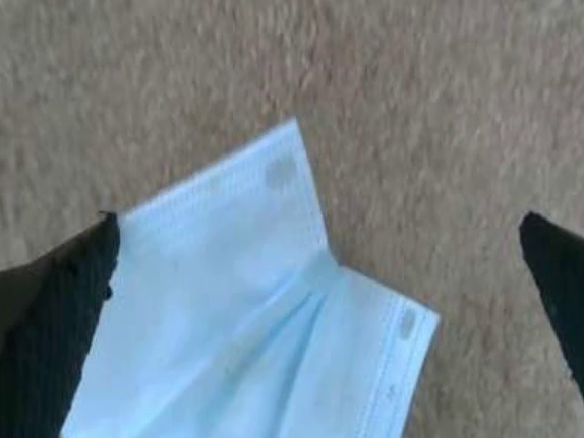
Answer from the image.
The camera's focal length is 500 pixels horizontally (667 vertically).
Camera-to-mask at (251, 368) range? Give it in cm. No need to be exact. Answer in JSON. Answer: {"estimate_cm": 15}
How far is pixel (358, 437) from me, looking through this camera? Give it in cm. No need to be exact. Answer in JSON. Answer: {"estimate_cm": 15}
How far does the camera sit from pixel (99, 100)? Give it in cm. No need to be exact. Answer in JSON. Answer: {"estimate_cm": 14}
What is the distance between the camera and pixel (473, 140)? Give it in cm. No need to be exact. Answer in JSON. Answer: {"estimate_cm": 16}
